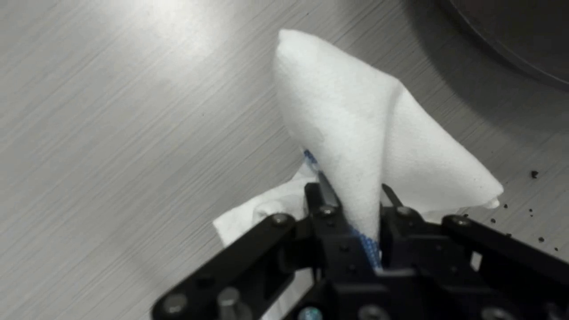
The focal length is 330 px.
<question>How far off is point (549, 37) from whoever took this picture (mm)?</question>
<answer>I'd estimate 246 millimeters.</answer>
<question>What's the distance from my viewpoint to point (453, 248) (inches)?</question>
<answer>Point (453, 248) sits about 3.9 inches away.</answer>
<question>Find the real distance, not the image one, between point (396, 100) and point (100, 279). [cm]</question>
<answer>About 24.4 centimeters.</answer>
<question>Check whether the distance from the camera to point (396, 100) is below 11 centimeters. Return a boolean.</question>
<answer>False</answer>
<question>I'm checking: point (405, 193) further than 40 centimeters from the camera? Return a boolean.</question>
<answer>False</answer>
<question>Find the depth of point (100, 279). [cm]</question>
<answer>The camera is 24.6 centimeters from point (100, 279).</answer>
